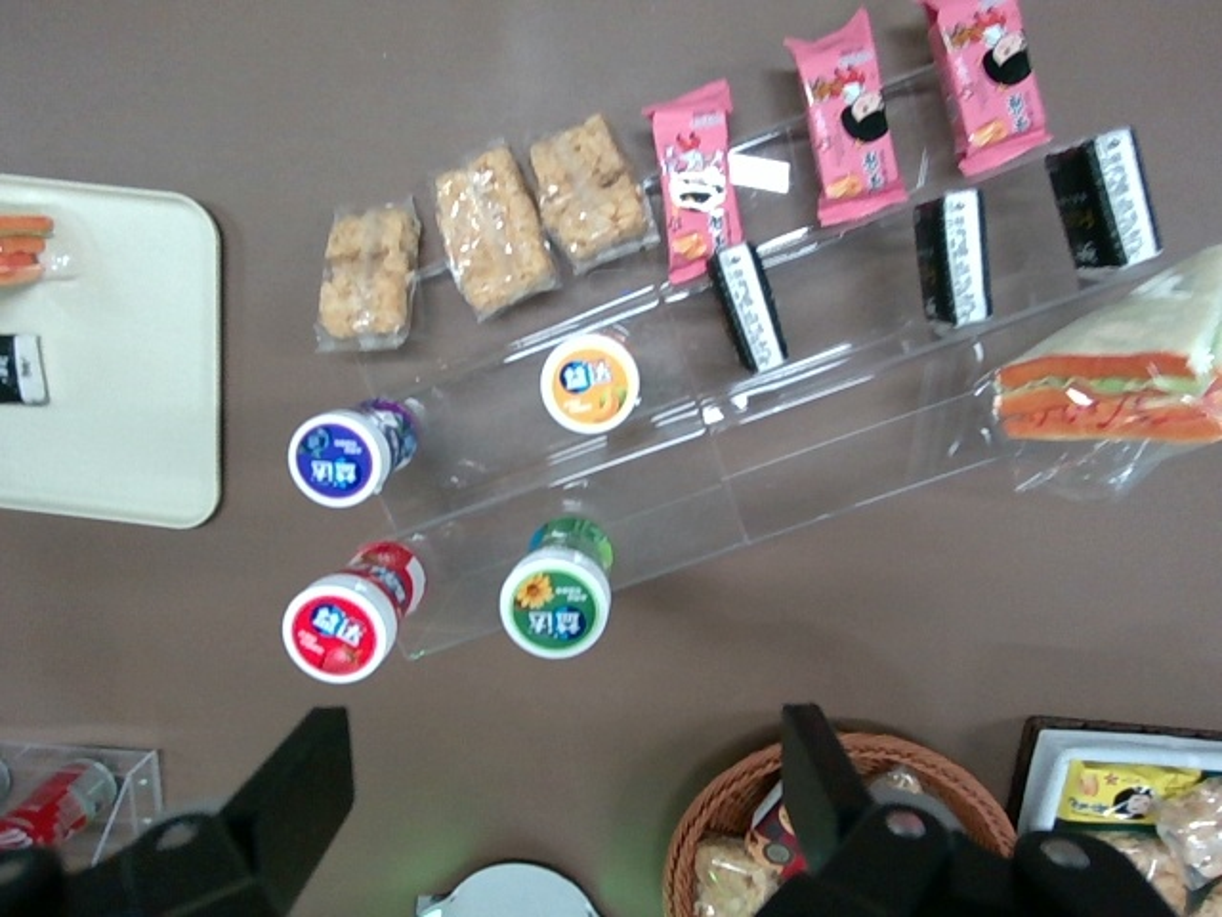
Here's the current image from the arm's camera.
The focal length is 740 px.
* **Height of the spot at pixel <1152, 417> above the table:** 235 mm
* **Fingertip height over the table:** 440 mm
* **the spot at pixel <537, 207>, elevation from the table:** 25 mm
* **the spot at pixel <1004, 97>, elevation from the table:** 67 mm
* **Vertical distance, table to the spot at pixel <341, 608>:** 232 mm
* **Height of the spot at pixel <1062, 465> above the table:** 199 mm
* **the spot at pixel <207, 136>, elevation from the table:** 0 mm
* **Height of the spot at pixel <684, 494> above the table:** 0 mm
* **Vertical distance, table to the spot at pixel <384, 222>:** 29 mm
